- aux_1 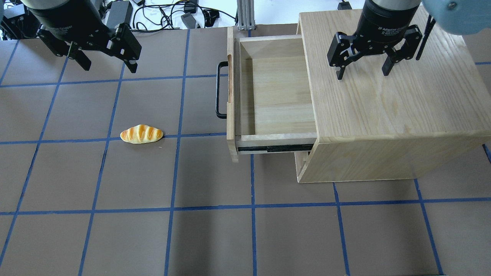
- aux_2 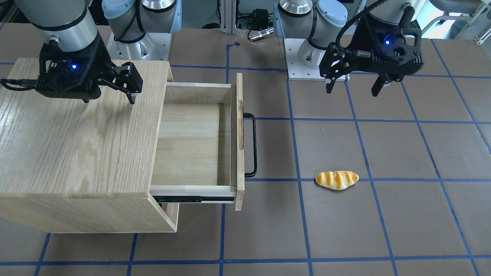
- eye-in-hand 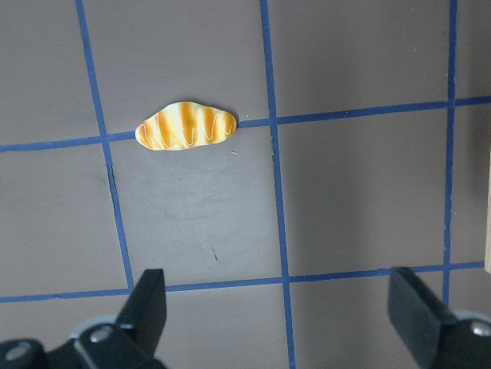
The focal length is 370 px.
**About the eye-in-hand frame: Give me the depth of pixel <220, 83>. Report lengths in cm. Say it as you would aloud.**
fifty centimetres

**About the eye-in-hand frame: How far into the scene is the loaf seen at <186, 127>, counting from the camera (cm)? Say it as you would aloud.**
fifty centimetres

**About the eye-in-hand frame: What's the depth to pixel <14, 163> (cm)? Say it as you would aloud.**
fifty-four centimetres

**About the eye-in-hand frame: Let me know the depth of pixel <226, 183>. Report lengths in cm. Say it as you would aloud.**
fifty-three centimetres

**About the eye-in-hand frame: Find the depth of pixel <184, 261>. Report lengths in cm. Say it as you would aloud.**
fifty-seven centimetres

